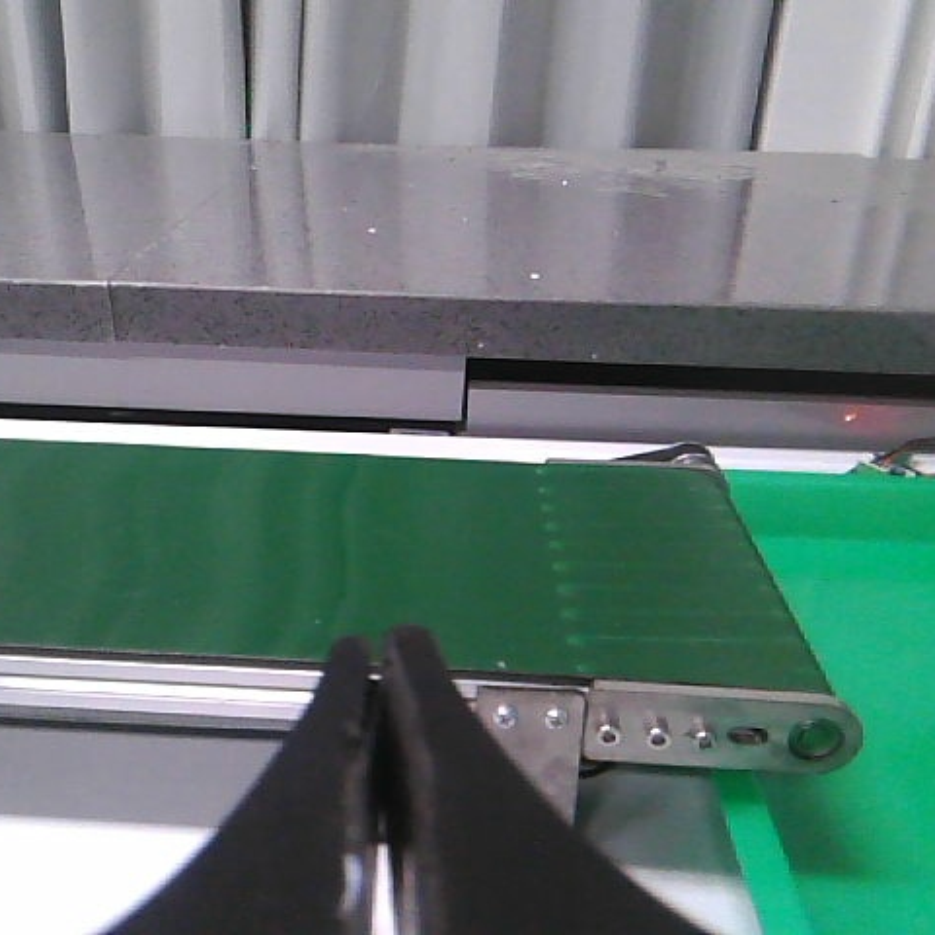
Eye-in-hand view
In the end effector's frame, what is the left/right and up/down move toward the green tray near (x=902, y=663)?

8.6 inches right, 6.2 inches down

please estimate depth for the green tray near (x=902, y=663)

Roughly 16.0 inches

